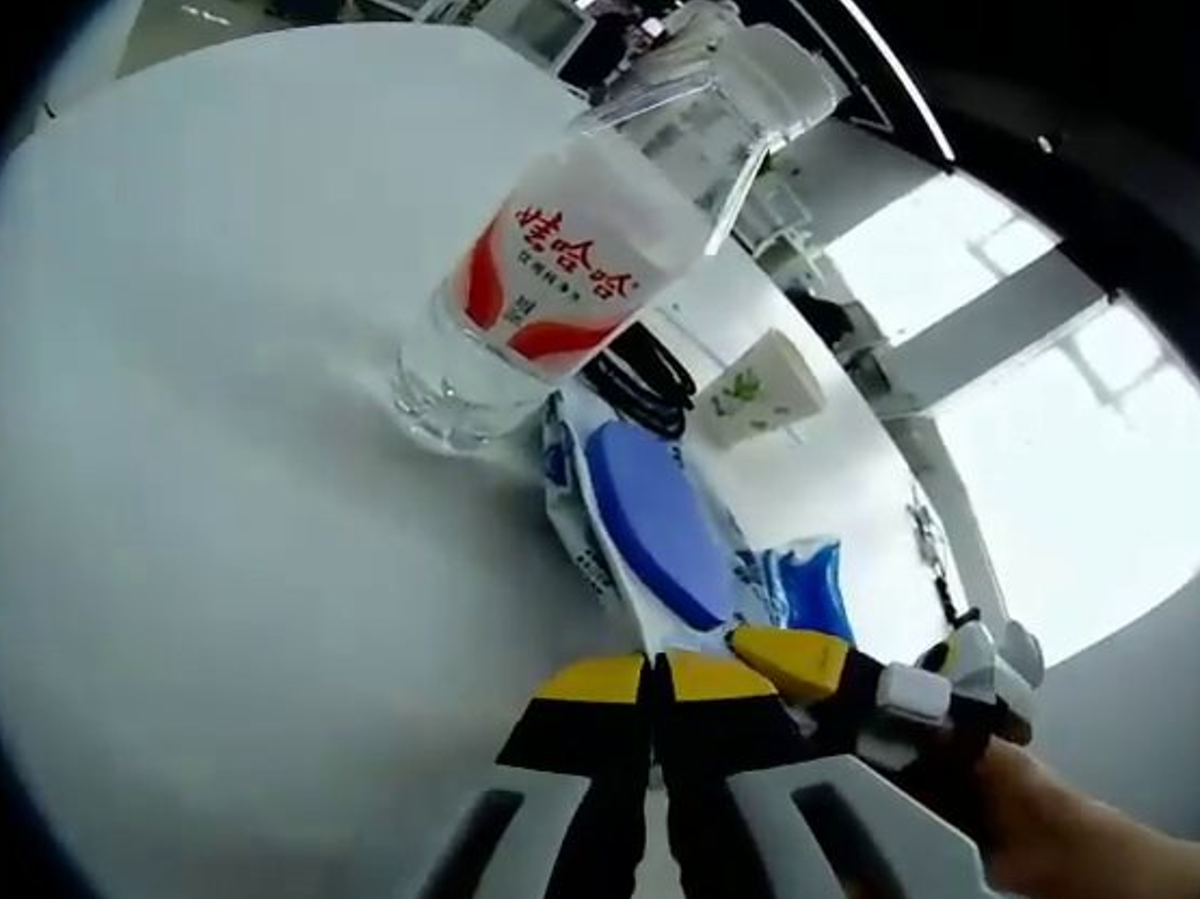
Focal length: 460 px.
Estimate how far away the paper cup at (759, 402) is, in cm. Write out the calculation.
Physical size ≈ 5.7 cm
Edge pixels: (729, 368), (780, 427)
Size in the image = sqrt((780 - 729)^2 + (427 - 368)^2) = 78 px
Distance from the camera = focal length * physical size / size in the image = 460 * 5.7 / 78 = 33.6 cm
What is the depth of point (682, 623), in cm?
15.0
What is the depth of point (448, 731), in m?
0.116
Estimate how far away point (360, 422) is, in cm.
14.4
